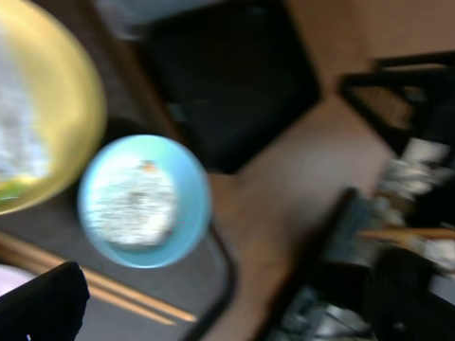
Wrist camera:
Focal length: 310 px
If someone blew on the chopstick at (x=27, y=252) from the side facing away from the middle of the photo, which way would it drift in the image, right or left?
A. right
B. left
A

To push the light blue bowl at (x=145, y=147) off the farther of the photo's left and right edges, which side of it do I poke, left or right?
A. left
B. right
A

Which half of the photo, right or left, would you crop off to keep the light blue bowl at (x=145, y=147)?
A. right
B. left
A

